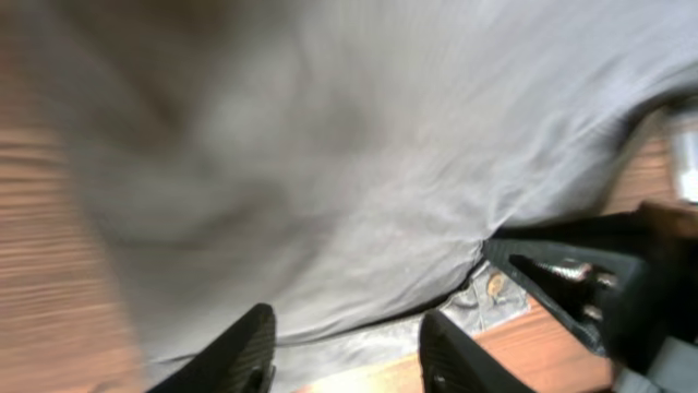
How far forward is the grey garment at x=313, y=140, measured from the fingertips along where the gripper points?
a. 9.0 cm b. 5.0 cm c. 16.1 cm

a

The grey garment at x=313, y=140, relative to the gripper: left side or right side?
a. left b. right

a

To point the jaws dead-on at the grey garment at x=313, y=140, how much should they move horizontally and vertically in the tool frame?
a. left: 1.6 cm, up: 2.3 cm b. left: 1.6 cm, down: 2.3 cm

a

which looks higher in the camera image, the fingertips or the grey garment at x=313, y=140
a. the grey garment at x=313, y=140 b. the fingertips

a

